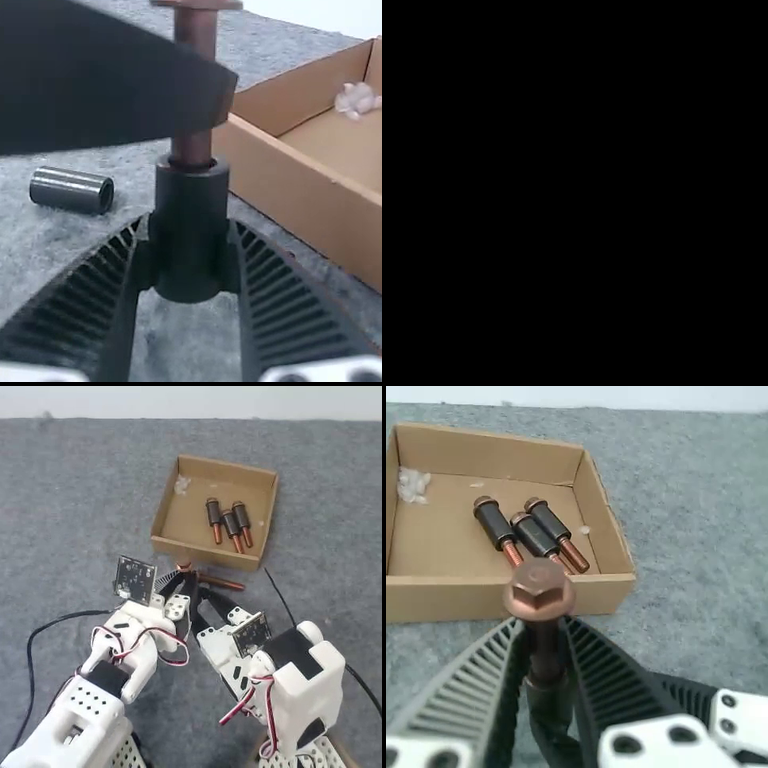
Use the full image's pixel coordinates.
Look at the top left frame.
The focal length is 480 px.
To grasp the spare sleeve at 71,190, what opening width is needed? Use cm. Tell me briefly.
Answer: The real-world width of the spare sleeve at 71,190 is close to 1.7 cm.
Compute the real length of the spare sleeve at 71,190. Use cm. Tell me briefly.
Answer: The true length of the spare sleeve at 71,190, not its pixel size, is 3.6 cm.
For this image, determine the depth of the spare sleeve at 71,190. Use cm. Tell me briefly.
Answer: Relative to the camera, the spare sleeve at 71,190 sits at a depth of 20.6 cm.
